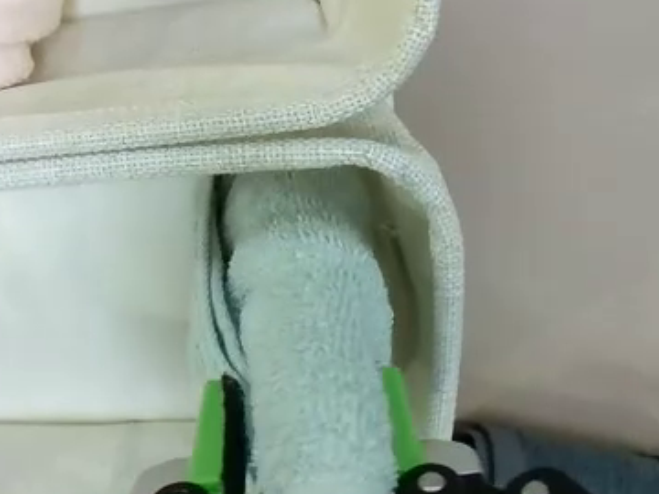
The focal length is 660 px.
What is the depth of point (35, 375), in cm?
36.0
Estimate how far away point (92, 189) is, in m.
0.31
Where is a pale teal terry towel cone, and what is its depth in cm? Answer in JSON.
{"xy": [302, 299], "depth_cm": 14.3}
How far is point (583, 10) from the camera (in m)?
0.25
